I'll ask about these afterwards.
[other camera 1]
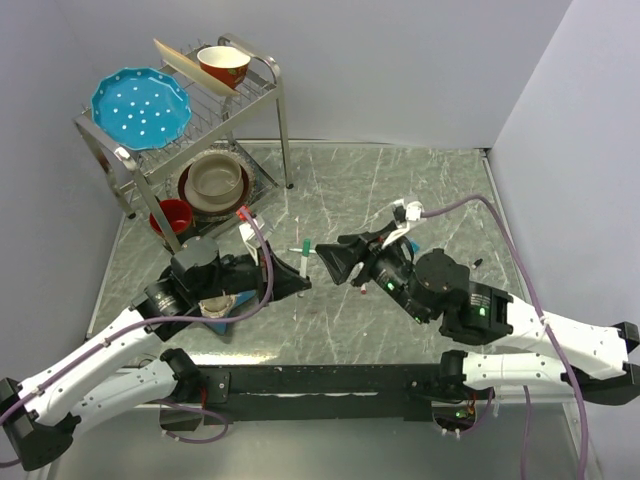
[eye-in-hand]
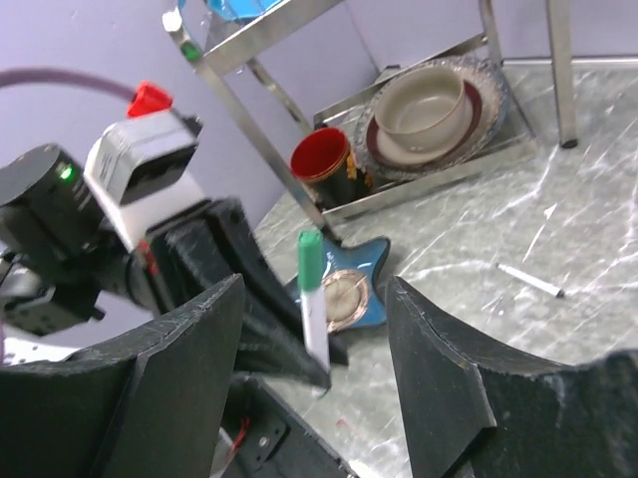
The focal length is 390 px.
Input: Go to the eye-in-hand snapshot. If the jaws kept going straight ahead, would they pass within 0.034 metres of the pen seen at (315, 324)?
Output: No.
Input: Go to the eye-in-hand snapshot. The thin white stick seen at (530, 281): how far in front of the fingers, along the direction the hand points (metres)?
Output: 0.188 metres.
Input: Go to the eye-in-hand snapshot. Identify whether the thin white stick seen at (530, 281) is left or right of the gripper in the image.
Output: Right.
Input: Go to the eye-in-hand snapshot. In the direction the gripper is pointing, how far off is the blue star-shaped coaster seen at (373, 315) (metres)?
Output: 0.184 metres.
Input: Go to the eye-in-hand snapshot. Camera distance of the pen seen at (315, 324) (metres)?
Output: 0.214 metres.
